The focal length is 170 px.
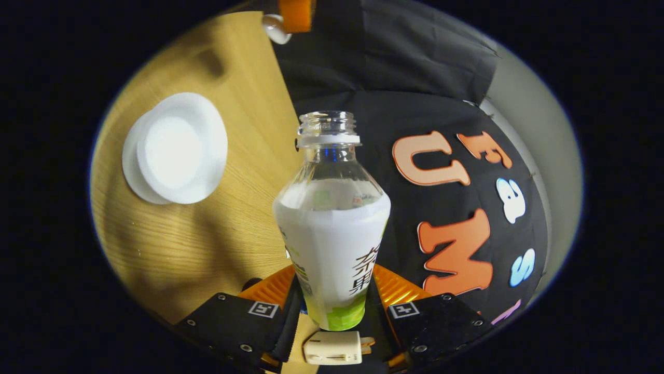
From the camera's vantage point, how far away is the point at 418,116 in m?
0.60

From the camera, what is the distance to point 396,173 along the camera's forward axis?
0.56m

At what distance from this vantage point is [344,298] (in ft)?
0.30

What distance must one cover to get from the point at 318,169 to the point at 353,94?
0.71 m

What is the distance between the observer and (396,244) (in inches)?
17.86

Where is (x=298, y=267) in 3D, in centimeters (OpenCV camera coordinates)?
(-2.0, 5.1, 8.8)

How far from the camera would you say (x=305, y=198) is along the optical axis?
0.07 m

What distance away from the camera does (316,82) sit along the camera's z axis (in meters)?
0.61

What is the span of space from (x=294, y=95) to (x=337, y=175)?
76.4 cm

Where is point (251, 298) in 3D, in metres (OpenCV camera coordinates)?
(-0.053, 0.079, 0.078)

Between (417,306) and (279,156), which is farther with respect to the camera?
(279,156)

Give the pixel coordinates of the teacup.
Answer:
[179, 148]

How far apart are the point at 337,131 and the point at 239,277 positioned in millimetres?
222

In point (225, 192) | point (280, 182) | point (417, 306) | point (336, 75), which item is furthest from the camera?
point (336, 75)

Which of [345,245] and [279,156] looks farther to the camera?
[279,156]

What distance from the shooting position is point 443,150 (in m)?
0.55

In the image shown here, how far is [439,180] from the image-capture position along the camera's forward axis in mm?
514

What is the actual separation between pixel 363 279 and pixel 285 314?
0.05m
